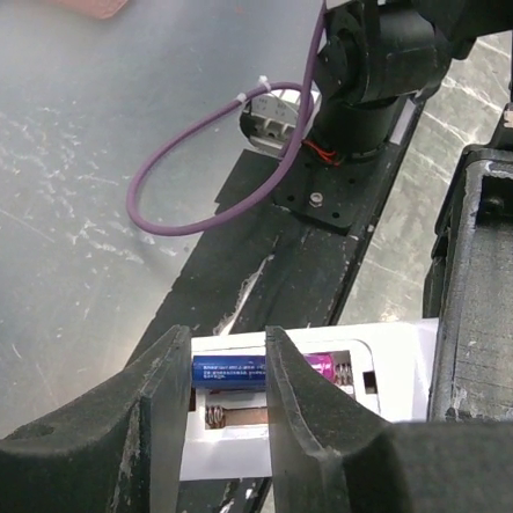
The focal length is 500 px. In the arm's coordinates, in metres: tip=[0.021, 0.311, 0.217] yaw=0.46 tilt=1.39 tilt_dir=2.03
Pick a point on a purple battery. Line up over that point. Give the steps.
Purple battery: pixel (220, 371)
Spot straight below the gripper: (226, 346)
Error right in the picture ≈ -0.002 m
Error up in the picture ≈ -0.008 m
Picture right, in the arm's axes = (cos(yaw), sin(yaw)) = (cos(0.46), sin(0.46)) = (0.896, 0.444)
Picture up, in the arm's axes = (-sin(yaw), cos(yaw)) = (-0.444, 0.896)
Move = error right × picture right + error up × picture up = -0.002 × (0.896, 0.444) + (-0.008) × (-0.444, 0.896) = (0.002, -0.008) m
Goal = tip + move = (0.021, 0.311) + (0.002, -0.008) = (0.023, 0.303) m
Distance to move = √(0.002² + (-0.008)²) = 0.008 m
Lined up to begin with (within 0.02 m)? 0.008 < 0.02, so yes
